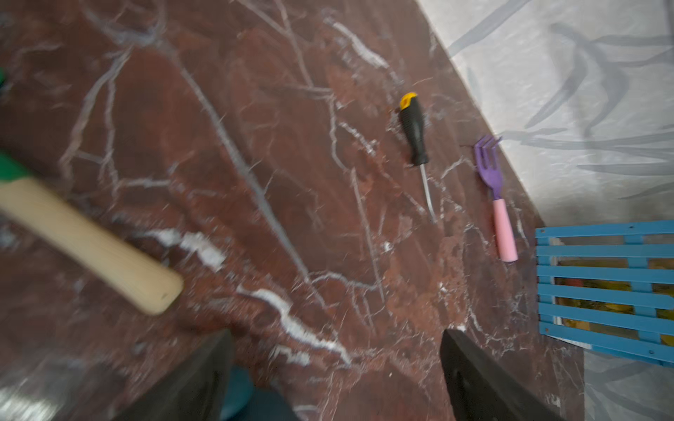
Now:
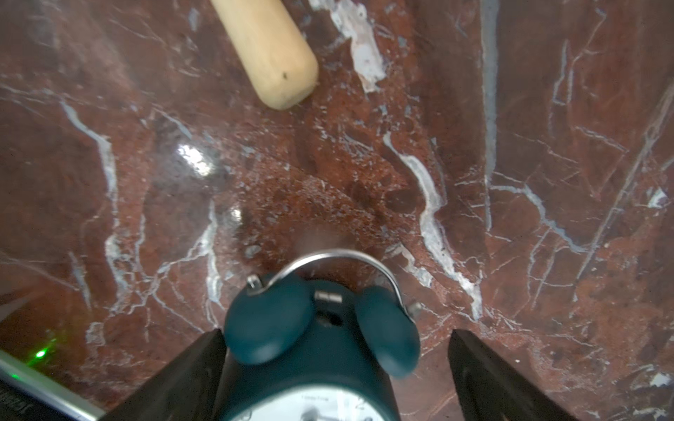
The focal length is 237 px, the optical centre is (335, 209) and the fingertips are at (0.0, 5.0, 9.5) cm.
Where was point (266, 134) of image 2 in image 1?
[152, 328]
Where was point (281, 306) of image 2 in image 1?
out of view
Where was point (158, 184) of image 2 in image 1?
out of view
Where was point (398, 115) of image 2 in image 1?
[242, 273]
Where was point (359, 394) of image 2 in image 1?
out of view
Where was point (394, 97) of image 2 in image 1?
[235, 265]
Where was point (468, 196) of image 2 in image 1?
[302, 293]
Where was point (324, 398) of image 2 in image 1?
out of view
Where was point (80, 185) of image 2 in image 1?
out of view
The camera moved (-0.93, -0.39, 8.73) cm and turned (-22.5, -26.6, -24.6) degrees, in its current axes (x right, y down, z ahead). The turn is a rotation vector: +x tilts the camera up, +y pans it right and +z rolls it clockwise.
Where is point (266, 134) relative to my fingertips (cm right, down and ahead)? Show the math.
Match in image 1: (152, 328)
Lens distortion: small, but non-square pixels can throw off triangulation
Depth ≈ 10.3 cm
Right of the camera ≈ -3.0 cm
Down from the camera ≈ -3.1 cm
From the fingertips = (right, down, depth) - fingertips = (-3.0, -3.1, 10.3) - (0.0, 5.0, 9.5) = (-3.0, -8.1, 0.8) cm
Between the fingers? no
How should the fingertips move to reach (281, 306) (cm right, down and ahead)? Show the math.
Match in image 1: out of view, so can't triangulate
Depth ≈ 9.1 cm
Right of the camera ≈ -2.1 cm
Down from the camera ≈ 3.5 cm
From the fingertips = (right, down, depth) - fingertips = (-2.1, 3.5, 9.1) - (0.0, 5.0, 9.5) = (-2.1, -1.5, -0.4) cm
Between the fingers? maybe
